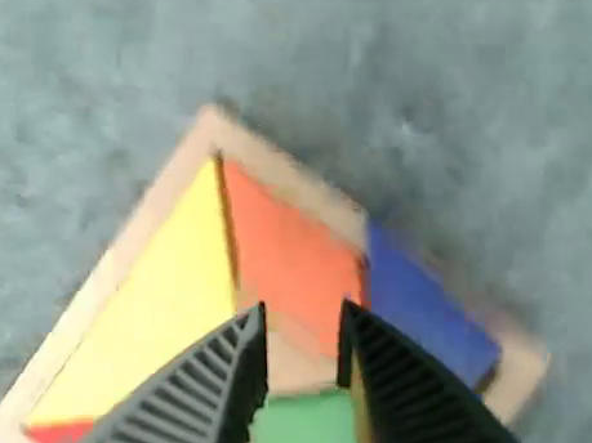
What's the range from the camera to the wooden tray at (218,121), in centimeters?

17.0

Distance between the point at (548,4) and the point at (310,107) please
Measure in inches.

2.8

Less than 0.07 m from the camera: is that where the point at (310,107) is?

no

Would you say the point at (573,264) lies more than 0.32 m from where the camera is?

no

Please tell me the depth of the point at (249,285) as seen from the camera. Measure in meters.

0.169

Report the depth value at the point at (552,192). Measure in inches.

6.2

